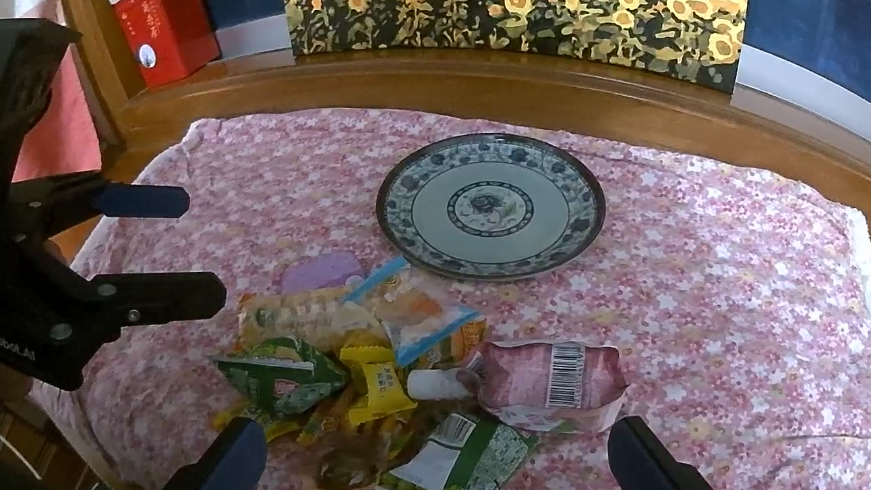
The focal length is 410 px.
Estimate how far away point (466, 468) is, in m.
0.161
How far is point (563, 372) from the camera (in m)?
0.153
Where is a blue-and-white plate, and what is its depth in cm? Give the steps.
Pixel: (499, 207)
Endpoints: (376, 207), (605, 207)
Apparent size = 605 - 376 = 229 px
Real size: about 17.6 cm
Depth = focal length * real size / apparent size = 410 * 17.6 / 229 = 31.5 cm
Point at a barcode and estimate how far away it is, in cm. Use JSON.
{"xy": [567, 357], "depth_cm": 15.5}
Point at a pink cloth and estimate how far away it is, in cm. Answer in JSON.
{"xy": [732, 283], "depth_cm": 24.9}
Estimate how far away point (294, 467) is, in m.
0.180
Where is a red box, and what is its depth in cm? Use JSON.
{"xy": [162, 13], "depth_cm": 40.9}
